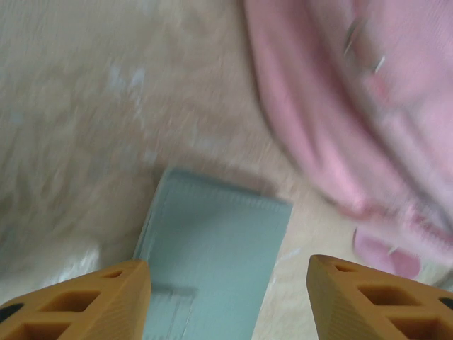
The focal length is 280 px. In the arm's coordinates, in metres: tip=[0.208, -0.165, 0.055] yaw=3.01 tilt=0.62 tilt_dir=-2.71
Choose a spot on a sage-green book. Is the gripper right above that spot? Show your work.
Sage-green book: at (211, 237)
Spot straight below the gripper: (204, 251)
Offset right in the picture ≈ 0.003 m
Offset up in the picture ≈ 0.005 m
Picture right, in the arm's axes = (cos(yaw), sin(yaw)) = (cos(3.01), sin(3.01)) = (-0.991, 0.131)
Picture up, in the arm's axes = (-sin(yaw), cos(yaw)) = (-0.131, -0.991)
Move = offset right × picture right + offset up × picture up = 0.003 × (-0.991, 0.131) + 0.005 × (-0.131, -0.991) = (-0.004, -0.005) m
Target = tip + move = (0.208, -0.165) + (-0.004, -0.005) = (0.204, -0.170) m
Distance to move = √((-0.004)² + (-0.005)²) = 0.006 m
Lined up (within 0.02 m)? 0.006 < 0.02, so yes
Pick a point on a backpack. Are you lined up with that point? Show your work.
Backpack: at (354, 74)
Spot straight below the gripper: (204, 251)
Offset right in the picture ≈ 0.060 m
Offset up in the picture ≈ 0.071 m
Picture right, in the arm's axes = (cos(yaw), sin(yaw)) = (cos(3.01), sin(3.01)) = (-0.991, 0.131)
Picture up, in the arm's axes = (-sin(yaw), cos(yaw)) = (-0.131, -0.991)
Move = offset right × picture right + offset up × picture up = 0.060 × (-0.991, 0.131) + 0.071 × (-0.131, -0.991) = (-0.069, -0.063) m
Target = tip + move = (0.208, -0.165) + (-0.069, -0.063) = (0.139, -0.228) m
Distance to move = √((-0.069)² + (-0.063)²) = 0.093 m
Lined up (within 0.02 m)? 0.093 ≥ 0.02, so no
